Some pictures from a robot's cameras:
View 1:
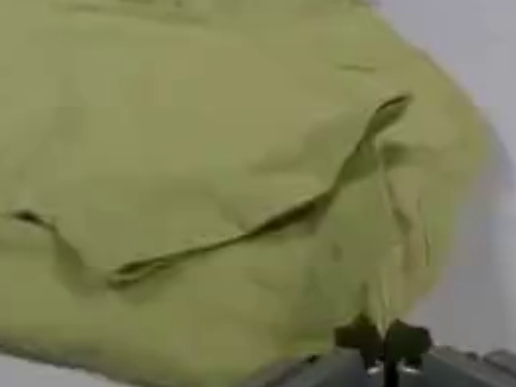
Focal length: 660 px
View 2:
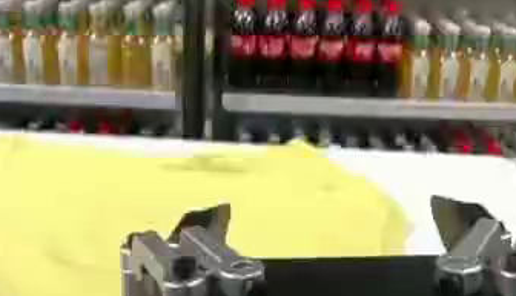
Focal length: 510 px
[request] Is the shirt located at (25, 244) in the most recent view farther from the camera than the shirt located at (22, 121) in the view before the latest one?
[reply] Yes
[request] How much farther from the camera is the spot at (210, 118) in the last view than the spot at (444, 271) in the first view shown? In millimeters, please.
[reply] 901
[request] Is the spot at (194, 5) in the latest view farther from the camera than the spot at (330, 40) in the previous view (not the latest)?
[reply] Yes
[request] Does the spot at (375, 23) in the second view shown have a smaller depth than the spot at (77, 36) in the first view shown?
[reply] No
